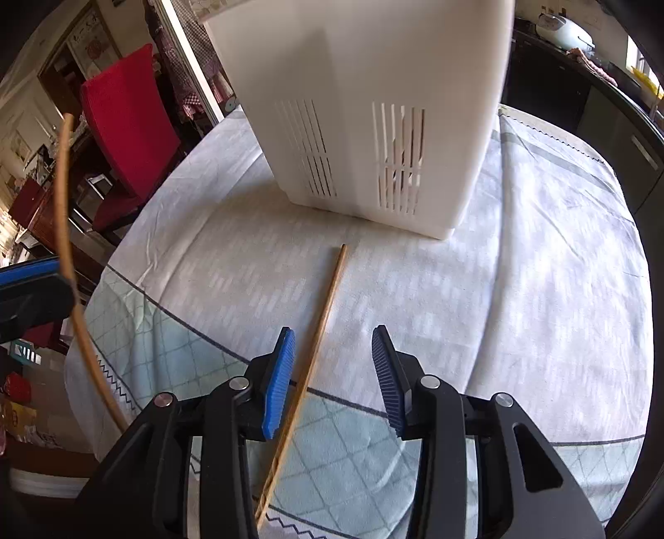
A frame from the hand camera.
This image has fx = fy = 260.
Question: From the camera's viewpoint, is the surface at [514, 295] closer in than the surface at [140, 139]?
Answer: Yes.

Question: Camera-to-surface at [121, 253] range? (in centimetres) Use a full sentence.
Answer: By my estimate, the surface at [121, 253] is 23.3 centimetres from the camera.

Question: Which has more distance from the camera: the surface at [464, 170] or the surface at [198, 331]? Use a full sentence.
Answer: Between the surface at [464, 170] and the surface at [198, 331], the one that lies farther from the camera is the surface at [198, 331].

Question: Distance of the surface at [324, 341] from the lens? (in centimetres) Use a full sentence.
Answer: Relative to the camera, the surface at [324, 341] sits at a depth of 15.0 centimetres.

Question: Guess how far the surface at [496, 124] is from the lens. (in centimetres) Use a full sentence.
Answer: By my estimate, the surface at [496, 124] is 22.3 centimetres from the camera.

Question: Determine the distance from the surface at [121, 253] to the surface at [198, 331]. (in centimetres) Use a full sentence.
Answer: distance from the surface at [121, 253] to the surface at [198, 331] is roughly 18.1 centimetres

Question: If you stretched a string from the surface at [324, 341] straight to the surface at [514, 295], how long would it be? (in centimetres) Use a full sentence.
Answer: The 3D distance between the surface at [324, 341] and the surface at [514, 295] comes to 13.0 centimetres.

